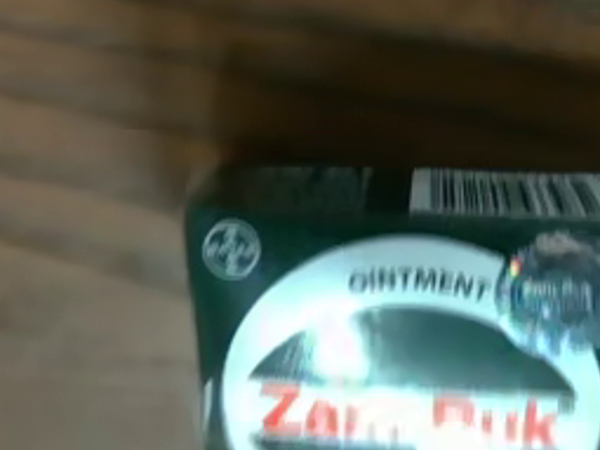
<question>how far apart the spot at 570,399 and the spot at 83,34
Answer in centimetres. Leave out the unit.</question>
<answer>9.2</answer>
<question>What's the camera depth reading for the spot at 525,20 (centimetres)? Leave out the unit.</question>
<answer>11.1</answer>
<question>Depth of the spot at 398,64 from the viewer (centimetres)? Leave out the unit.</question>
<answer>11.8</answer>
<question>Answer this for the image: the spot at 570,399 closer to the camera than the spot at 88,111?</question>
<answer>yes</answer>
<question>How far is the spot at 83,34 from where the picture was taken (centimetres)? Leave out the unit.</question>
<answer>12.6</answer>
<question>How far apart, point to point, are the spot at 15,76 and the spot at 88,111 (centimetres)? Leave out the unit.</question>
<answer>1.2</answer>
